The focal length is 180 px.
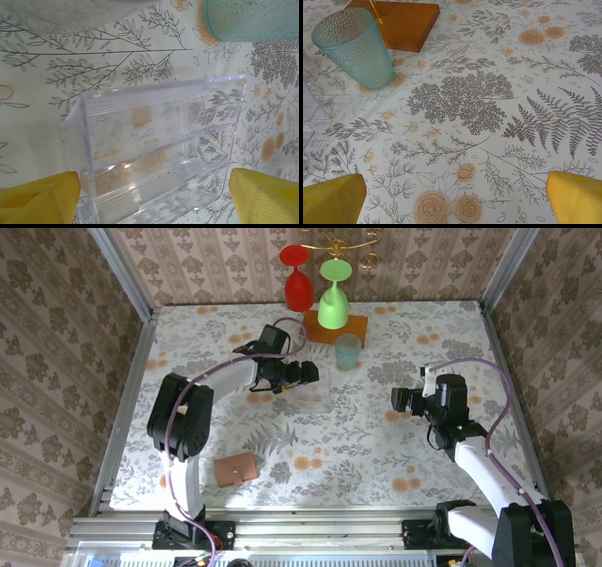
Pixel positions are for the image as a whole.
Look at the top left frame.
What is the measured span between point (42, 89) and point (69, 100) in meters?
0.016

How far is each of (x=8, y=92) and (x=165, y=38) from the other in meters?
0.117

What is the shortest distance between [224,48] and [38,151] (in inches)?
7.68

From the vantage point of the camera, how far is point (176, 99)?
0.167 m

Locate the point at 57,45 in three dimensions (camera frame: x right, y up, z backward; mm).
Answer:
(-58, 41, -111)

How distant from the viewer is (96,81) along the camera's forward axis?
12.6 cm

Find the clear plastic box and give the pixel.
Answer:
(158, 154)

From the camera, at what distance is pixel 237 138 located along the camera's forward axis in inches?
9.16

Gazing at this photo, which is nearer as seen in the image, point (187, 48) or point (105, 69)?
point (105, 69)

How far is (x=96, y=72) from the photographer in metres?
0.126

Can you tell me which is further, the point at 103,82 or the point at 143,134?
the point at 143,134

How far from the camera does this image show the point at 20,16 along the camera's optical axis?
0.326 feet

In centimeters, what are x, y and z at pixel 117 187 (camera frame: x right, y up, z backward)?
(-2.7, -6.1, -14.7)

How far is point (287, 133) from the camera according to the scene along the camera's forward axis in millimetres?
318

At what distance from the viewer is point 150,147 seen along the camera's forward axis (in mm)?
159

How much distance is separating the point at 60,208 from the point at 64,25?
10.2 cm

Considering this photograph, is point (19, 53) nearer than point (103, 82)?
Yes

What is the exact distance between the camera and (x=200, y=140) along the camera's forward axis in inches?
7.59
